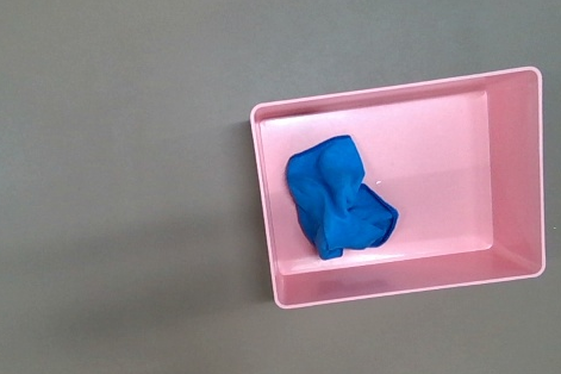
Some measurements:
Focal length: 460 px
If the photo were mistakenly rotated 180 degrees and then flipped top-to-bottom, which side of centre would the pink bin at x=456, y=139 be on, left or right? left
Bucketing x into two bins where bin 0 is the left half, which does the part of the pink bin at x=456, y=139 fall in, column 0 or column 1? column 1
